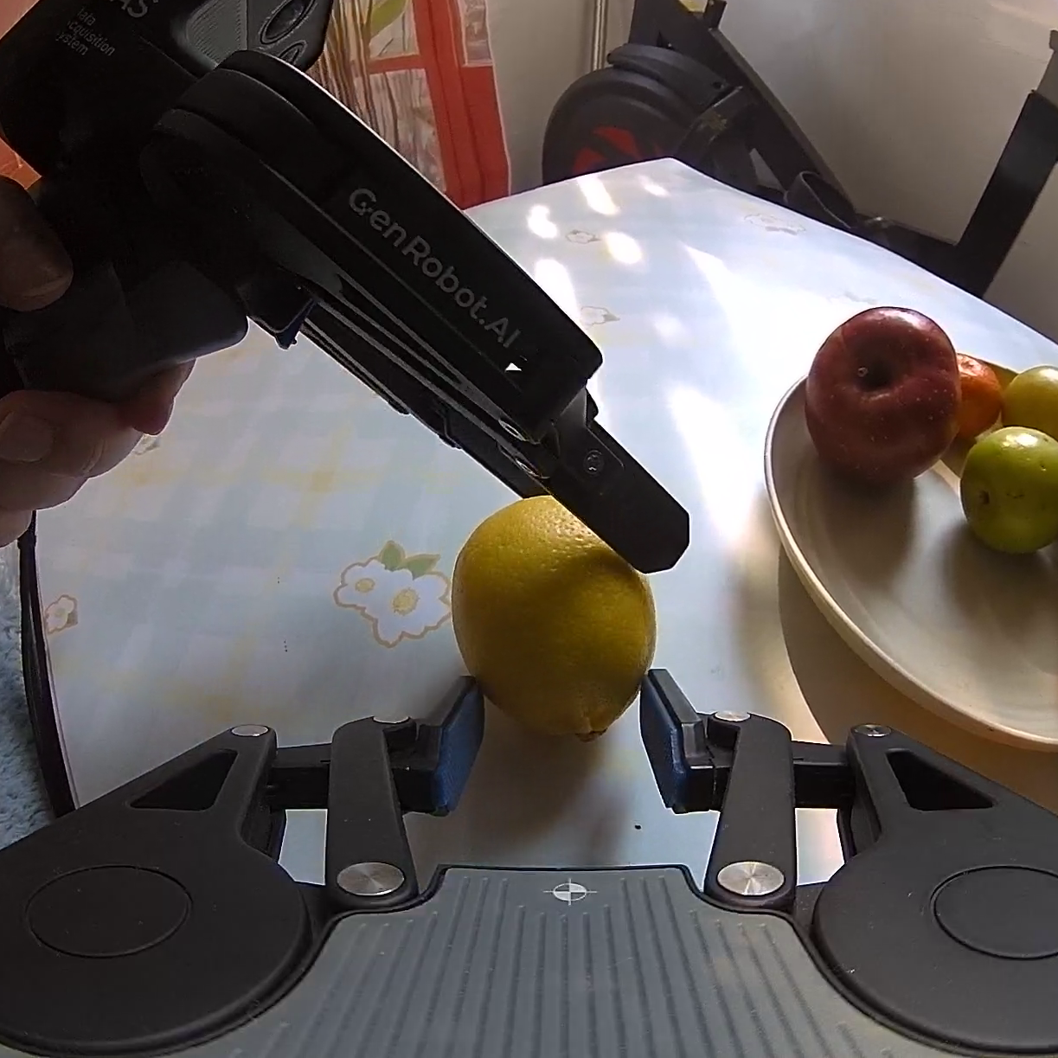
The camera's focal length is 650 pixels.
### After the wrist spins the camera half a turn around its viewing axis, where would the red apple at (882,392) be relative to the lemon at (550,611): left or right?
left

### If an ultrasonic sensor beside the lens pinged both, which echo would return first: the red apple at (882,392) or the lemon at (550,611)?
the lemon

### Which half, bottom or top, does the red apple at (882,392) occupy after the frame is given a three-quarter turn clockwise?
top

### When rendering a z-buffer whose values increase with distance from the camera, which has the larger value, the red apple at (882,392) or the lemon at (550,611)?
the red apple

